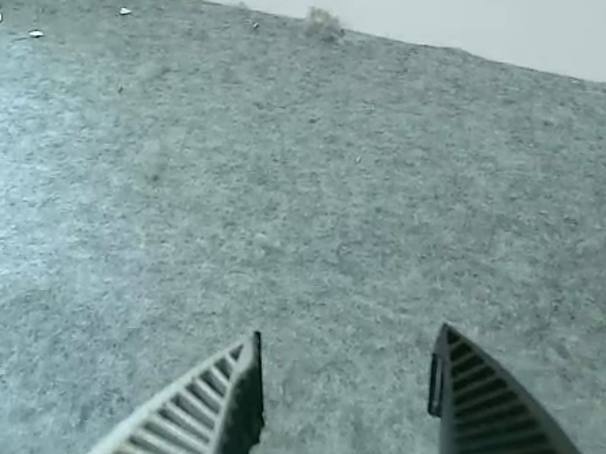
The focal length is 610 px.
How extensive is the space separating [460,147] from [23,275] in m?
0.285

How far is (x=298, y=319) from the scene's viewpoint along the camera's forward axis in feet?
0.994

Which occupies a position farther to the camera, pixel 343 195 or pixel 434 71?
pixel 434 71

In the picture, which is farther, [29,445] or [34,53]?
[34,53]

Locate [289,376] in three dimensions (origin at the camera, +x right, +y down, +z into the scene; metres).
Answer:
(-0.006, 0.068, 0.277)

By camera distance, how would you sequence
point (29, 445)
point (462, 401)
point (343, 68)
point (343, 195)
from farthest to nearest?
point (343, 68) > point (343, 195) > point (29, 445) > point (462, 401)

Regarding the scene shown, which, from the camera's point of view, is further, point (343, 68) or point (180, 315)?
point (343, 68)

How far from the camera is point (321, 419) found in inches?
10.31

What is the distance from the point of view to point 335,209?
1.201 ft

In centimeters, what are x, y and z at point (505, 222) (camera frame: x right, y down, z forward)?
(12.3, -0.3, 36.8)

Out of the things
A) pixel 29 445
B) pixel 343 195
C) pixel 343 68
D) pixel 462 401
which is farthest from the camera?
pixel 343 68

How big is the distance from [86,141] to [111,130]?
1.8 cm

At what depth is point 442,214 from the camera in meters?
0.370

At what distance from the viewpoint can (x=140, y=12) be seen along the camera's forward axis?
536 millimetres

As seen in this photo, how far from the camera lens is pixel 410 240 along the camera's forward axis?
35.0 centimetres

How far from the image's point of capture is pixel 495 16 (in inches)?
20.61

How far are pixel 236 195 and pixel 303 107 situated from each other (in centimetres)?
11.1

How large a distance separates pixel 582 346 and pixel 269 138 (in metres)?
0.234

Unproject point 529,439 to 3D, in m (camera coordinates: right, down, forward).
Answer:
(0.035, 0.033, 0.093)

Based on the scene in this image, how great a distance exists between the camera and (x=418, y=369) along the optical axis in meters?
0.282

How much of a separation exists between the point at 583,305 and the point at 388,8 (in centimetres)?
33.6

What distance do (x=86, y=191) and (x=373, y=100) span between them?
21.7cm

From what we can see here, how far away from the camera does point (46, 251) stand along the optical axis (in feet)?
1.094
